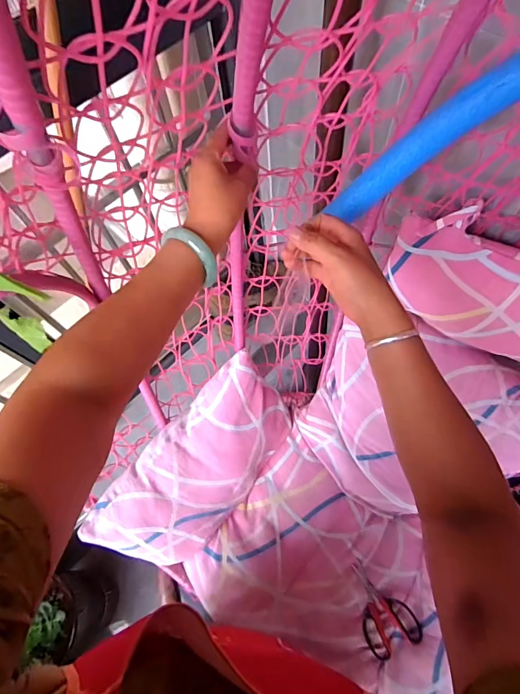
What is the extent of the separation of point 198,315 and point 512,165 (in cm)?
50.7

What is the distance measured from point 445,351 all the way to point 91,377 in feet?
2.028

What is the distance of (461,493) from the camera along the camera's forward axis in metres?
0.334

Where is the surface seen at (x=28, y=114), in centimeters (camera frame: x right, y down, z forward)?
(-13.9, -14.0, 23.7)

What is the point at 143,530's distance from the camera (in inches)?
27.38

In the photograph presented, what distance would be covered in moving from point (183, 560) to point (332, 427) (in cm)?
39.6

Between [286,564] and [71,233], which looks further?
[286,564]

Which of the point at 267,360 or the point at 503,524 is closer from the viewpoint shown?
the point at 503,524

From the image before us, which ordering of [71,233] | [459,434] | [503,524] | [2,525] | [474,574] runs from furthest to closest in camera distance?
[71,233] → [459,434] → [503,524] → [474,574] → [2,525]

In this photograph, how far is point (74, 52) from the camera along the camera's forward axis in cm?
23.6

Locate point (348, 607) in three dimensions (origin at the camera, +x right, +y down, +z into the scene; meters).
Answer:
(0.167, 0.492, 0.743)

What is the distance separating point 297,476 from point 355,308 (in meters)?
0.534

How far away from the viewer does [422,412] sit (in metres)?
0.360

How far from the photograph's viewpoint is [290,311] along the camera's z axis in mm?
783

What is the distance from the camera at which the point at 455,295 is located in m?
0.614

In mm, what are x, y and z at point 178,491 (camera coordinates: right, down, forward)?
(-149, 264, 718)

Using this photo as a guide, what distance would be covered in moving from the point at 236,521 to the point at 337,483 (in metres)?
0.221

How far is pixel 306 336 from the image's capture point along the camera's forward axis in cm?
83.2

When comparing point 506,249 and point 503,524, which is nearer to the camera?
point 503,524

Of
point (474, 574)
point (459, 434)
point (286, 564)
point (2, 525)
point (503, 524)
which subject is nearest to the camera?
point (2, 525)

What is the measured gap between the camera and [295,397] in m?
0.882

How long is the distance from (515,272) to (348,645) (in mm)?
697

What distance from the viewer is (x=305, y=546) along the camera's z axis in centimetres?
79.7
